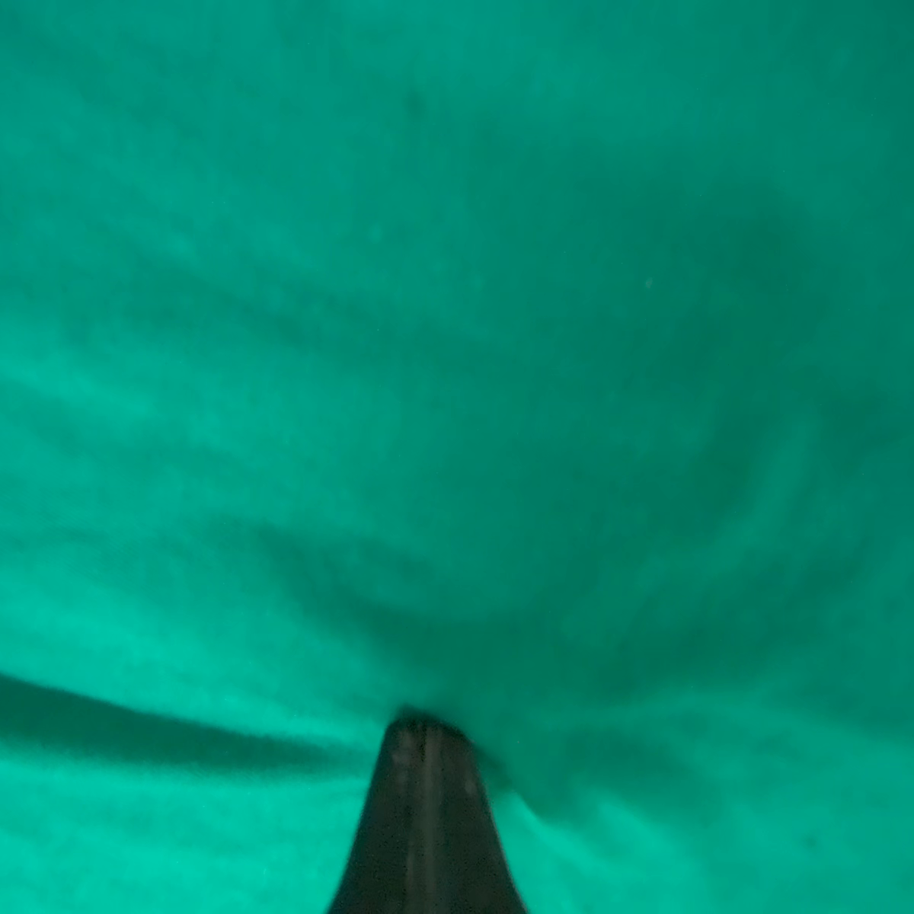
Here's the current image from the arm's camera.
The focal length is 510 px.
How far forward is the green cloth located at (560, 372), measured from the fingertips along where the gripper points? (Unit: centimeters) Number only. 0.7
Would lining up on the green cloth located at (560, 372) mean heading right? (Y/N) Y.
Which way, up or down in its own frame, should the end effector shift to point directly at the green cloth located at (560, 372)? up
